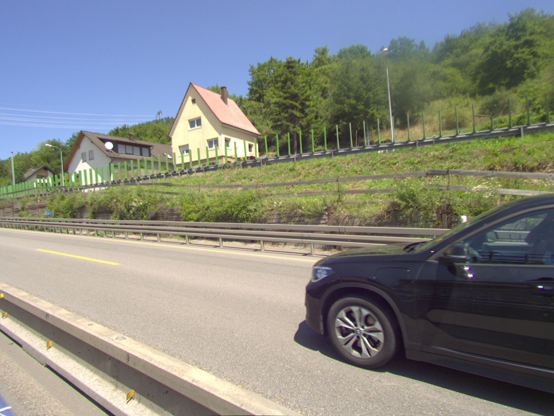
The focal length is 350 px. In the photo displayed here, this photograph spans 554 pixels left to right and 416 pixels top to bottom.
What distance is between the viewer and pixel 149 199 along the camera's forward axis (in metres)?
18.3

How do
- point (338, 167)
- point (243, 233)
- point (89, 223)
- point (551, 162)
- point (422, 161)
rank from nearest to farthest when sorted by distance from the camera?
1. point (243, 233)
2. point (551, 162)
3. point (422, 161)
4. point (338, 167)
5. point (89, 223)

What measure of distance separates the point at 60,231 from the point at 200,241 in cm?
1195

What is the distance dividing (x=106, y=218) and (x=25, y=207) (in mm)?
13365

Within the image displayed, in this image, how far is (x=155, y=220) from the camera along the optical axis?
1807cm

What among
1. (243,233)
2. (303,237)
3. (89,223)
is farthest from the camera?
(89,223)

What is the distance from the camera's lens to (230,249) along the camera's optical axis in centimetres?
1264

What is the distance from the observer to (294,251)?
38.7 ft

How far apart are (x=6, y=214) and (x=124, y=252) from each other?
94.2 feet

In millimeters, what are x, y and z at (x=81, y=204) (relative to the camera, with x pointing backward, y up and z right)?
(-22571, 254, -13339)

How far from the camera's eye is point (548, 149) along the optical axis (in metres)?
13.9

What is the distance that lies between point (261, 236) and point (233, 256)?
4.38 feet

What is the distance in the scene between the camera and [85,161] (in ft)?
157

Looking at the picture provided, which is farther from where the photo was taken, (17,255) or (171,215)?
(171,215)

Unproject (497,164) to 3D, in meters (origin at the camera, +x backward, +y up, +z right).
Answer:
(-14.02, 1.63, 8.46)

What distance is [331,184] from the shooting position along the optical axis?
15734mm

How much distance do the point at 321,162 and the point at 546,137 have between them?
9.03 meters

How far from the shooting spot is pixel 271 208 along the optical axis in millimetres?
13942

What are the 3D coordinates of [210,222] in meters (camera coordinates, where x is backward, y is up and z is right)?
(-15.34, -0.62, -2.99)

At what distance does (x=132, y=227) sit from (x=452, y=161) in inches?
577

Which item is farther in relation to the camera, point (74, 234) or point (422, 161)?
point (74, 234)

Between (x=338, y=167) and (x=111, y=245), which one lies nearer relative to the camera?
(x=111, y=245)

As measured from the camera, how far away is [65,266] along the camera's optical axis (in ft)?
28.9
